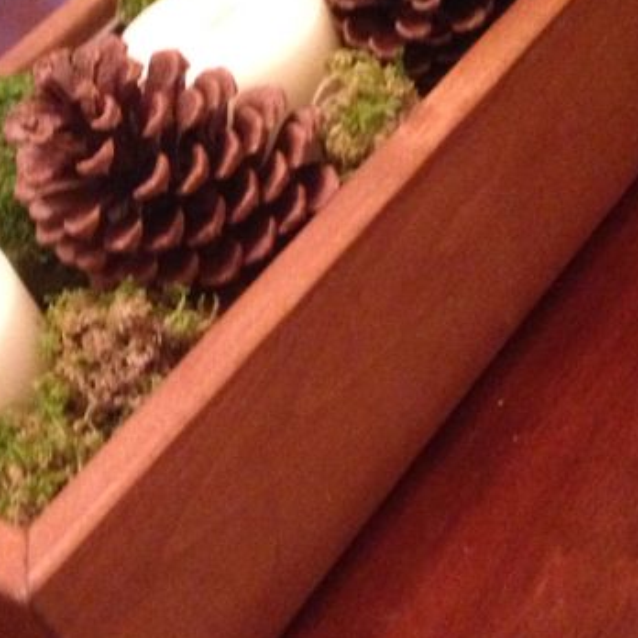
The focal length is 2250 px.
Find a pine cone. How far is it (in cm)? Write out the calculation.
Position in the image: (160, 167)
Opposite edges: (6, 134), (325, 200)
Span in the image = √((325 - 6)² + (200 - 134)²) = 326 px
Actual span ≈ 10.3 cm
Depth = focal length · actual span / span in the image = 2250 · 10.3 / 326 = 71.1 cm
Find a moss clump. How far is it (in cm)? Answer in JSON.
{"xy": [83, 389], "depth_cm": 69.0}
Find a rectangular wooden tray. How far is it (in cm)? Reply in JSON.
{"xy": [327, 329], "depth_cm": 68.2}
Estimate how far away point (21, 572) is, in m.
0.616
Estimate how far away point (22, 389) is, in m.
0.705
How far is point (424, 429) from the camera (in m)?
0.733
